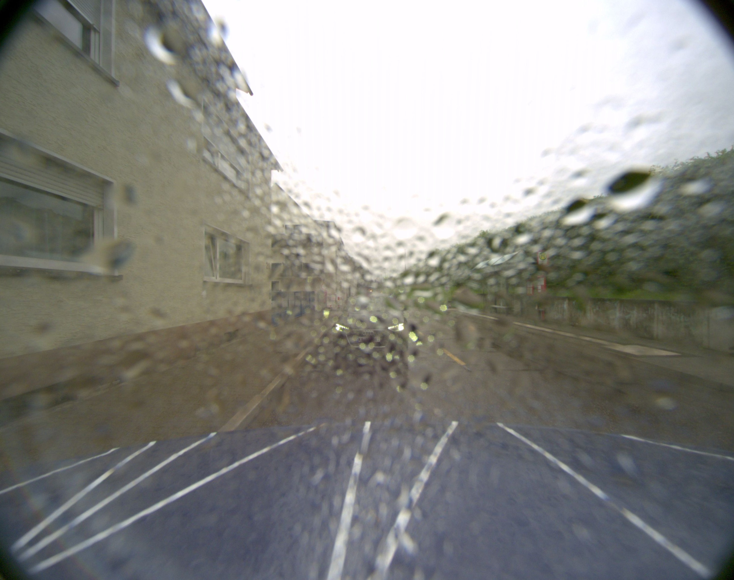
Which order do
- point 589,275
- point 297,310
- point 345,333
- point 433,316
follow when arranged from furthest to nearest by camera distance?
point 433,316
point 297,310
point 589,275
point 345,333

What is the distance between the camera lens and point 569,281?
1241 cm

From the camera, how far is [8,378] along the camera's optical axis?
266 centimetres

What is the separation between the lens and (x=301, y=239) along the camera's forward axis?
24914mm

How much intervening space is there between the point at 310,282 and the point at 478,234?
1627cm

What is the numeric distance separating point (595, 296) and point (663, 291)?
197 centimetres

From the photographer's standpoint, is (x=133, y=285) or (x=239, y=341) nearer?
(x=133, y=285)

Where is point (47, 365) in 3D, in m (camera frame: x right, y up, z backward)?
(-3.73, -0.84, -3.00)

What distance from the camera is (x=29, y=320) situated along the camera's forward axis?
2840 mm

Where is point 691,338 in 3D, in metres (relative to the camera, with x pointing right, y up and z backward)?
(7.49, -1.04, -5.97)

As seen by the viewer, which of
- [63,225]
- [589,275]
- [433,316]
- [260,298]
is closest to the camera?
[63,225]

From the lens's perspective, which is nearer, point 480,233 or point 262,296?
point 262,296

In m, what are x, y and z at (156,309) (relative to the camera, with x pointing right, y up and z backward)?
(-3.77, -0.30, -4.59)

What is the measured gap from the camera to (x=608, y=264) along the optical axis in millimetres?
10327

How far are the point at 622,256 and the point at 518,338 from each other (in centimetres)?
507

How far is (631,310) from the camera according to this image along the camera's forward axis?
7339 millimetres

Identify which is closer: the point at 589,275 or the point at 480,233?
the point at 589,275

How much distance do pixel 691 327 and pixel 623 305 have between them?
1680 mm

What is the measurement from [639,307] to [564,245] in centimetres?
607

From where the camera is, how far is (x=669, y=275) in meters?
8.32

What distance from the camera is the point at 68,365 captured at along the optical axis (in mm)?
3204

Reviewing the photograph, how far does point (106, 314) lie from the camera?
371cm

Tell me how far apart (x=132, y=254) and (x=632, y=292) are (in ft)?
47.8
